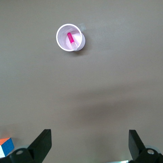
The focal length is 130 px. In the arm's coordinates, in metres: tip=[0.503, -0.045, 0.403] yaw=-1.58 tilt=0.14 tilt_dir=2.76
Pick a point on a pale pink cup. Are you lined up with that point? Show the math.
Pale pink cup: at (61, 39)
Going straight down, the gripper lands at: (101, 77)
Offset right in the image ~ -0.142 m
Offset up in the image ~ 0.153 m
Image right, in the arm's axes = (cos(yaw), sin(yaw)) = (cos(-1.58), sin(-1.58)) = (-0.009, -1.000)
Image up, in the arm's axes = (-sin(yaw), cos(yaw)) = (1.000, -0.009)
Move = offset right * image right + offset up * image up = -0.142 * (-0.009, -1.000) + 0.153 * (1.000, -0.009) = (0.154, 0.141) m
Goal = tip + move = (0.503, -0.045) + (0.154, 0.141) = (0.657, 0.096) m
Distance to move = sqrt(0.154**2 + 0.141**2) = 0.209 m
Lined up (within 0.02 m)? 0.209 >= 0.02, so no
